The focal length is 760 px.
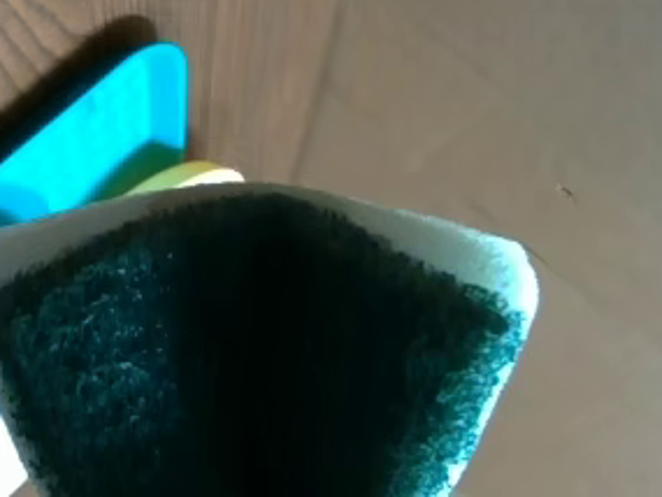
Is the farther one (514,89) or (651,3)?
(514,89)

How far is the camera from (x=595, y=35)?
489 mm

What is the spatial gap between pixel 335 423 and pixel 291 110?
612 millimetres

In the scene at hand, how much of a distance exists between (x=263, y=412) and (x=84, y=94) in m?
0.29

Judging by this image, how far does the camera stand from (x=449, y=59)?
578 millimetres

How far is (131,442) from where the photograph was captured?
0.07 meters

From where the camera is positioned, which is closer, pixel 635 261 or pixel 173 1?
pixel 173 1

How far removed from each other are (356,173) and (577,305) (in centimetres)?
23.5

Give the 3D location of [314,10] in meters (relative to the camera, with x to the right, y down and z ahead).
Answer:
(-0.014, -0.171, 0.558)

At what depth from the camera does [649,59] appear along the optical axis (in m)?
0.48

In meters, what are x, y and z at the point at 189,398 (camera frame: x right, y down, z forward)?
(-0.014, 0.015, 0.074)

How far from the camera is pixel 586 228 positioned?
23.65 inches

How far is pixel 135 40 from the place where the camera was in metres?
0.37

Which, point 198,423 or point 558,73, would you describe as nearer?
point 198,423

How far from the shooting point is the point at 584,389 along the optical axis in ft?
2.45

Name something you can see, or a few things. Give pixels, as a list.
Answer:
- green scouring sponge (247,409)

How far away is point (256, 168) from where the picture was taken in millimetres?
697

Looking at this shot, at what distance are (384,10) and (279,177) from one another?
0.782 ft
